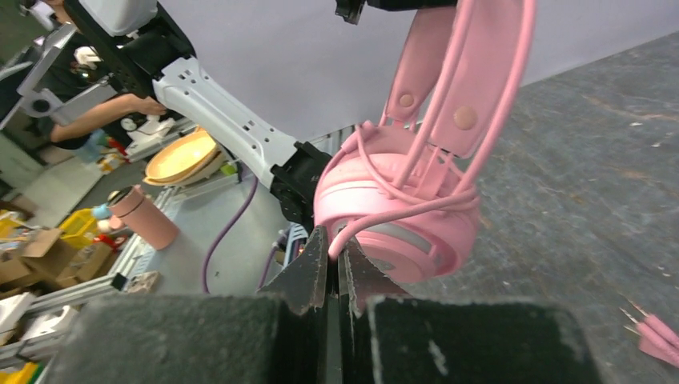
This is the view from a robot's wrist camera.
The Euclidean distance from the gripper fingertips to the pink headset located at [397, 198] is 0.050 m.
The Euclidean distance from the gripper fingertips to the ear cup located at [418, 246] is 0.067 m.
